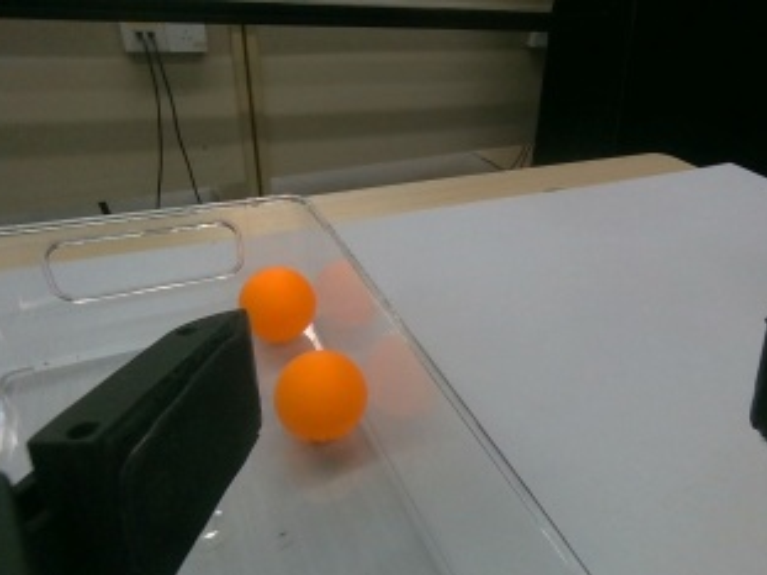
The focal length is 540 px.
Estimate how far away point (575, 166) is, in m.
0.655
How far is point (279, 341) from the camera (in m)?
0.300
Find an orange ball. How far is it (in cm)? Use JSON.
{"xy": [321, 388], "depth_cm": 22.4}
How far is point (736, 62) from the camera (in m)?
1.118
